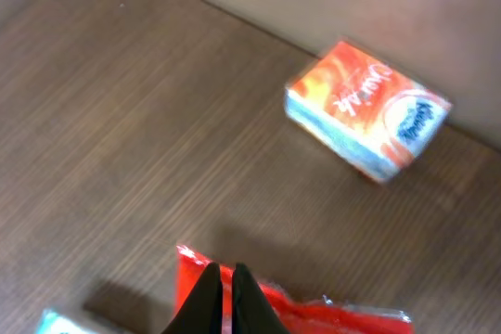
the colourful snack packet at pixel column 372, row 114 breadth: 7 cm.
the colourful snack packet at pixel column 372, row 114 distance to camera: 16 cm.
